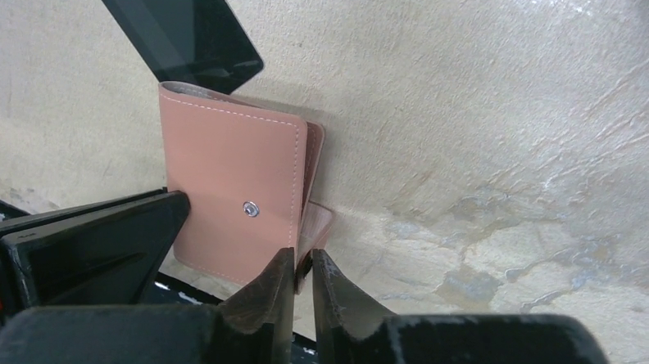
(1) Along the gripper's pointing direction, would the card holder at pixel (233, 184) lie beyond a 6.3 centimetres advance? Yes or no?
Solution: No
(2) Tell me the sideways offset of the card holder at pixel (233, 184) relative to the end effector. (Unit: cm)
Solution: Left by 3.4 centimetres
